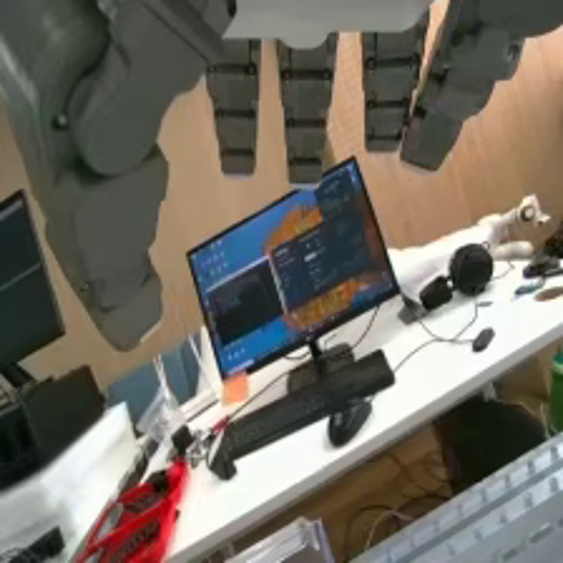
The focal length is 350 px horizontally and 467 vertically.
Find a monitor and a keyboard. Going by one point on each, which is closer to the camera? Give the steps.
Monitor: pixel (312, 260), depth: about 98.4 cm
Keyboard: pixel (373, 373), depth: about 78.3 cm
Compare the depths: 78.3 < 98.4
Answer: keyboard
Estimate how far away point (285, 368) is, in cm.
114.5
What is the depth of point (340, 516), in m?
1.649
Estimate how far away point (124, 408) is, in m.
1.164
